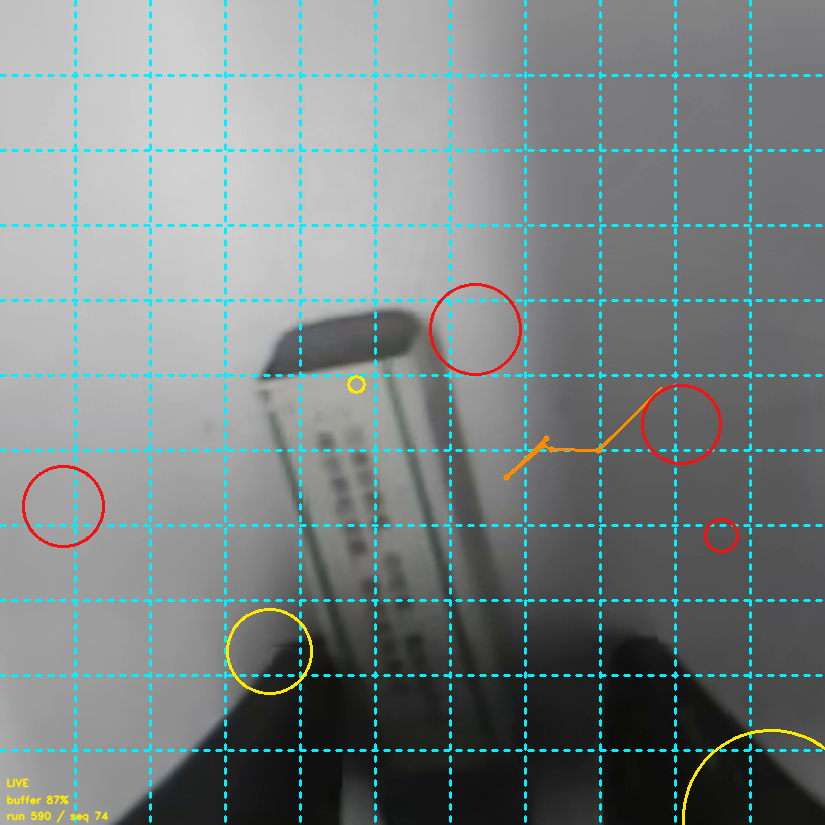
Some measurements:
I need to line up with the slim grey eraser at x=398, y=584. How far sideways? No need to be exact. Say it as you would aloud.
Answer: left seven millimetres
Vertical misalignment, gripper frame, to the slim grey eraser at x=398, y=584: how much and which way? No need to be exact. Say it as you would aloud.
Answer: up twenty millimetres
